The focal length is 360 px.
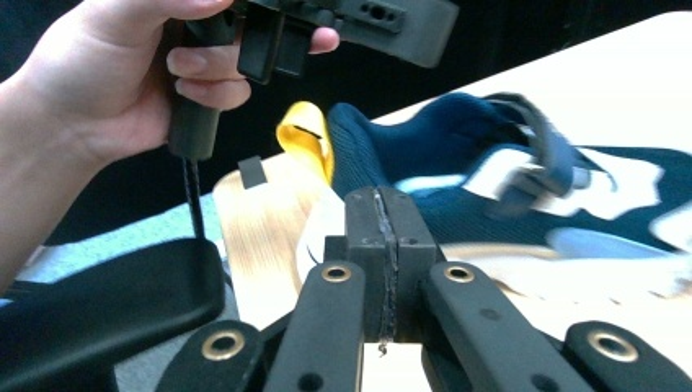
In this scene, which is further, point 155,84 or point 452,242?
point 155,84

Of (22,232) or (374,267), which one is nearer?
(374,267)

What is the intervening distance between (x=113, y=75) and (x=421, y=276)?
165mm

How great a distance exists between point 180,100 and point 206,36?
0.04 m

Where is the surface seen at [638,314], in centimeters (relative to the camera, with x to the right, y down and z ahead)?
(14.4, 5.9, 17.3)

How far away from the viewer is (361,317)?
2.27 inches

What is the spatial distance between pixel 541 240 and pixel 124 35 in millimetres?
203

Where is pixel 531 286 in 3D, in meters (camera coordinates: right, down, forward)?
(0.098, 0.048, 0.185)

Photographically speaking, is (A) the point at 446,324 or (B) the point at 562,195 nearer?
(A) the point at 446,324

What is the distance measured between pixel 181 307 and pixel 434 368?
222mm

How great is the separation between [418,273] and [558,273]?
13.7 centimetres

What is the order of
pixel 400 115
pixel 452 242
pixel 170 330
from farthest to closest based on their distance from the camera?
pixel 400 115
pixel 170 330
pixel 452 242

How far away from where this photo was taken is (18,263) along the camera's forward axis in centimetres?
19.8

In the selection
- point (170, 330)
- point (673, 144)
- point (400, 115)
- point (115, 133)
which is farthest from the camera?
point (400, 115)

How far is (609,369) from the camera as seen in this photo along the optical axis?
48 mm

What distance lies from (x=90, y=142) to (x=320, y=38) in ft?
0.43

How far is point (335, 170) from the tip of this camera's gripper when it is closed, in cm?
5.5

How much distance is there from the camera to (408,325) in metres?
0.08

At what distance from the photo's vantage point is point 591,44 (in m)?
0.41

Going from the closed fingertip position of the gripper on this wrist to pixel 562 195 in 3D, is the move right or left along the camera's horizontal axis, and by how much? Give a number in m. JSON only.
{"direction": "right", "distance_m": 0.078}

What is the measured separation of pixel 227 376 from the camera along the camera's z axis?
1.91 inches

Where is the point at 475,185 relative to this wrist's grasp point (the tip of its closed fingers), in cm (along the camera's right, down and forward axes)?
(4.4, -1.1, 3.2)

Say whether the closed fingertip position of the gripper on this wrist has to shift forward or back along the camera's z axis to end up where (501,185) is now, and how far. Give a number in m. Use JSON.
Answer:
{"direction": "forward", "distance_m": 0.030}

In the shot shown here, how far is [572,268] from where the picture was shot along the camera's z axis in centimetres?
17.3

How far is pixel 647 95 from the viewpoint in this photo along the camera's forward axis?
31.4cm

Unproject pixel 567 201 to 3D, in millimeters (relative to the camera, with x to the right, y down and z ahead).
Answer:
(99, 3, 156)

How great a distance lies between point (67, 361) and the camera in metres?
0.22
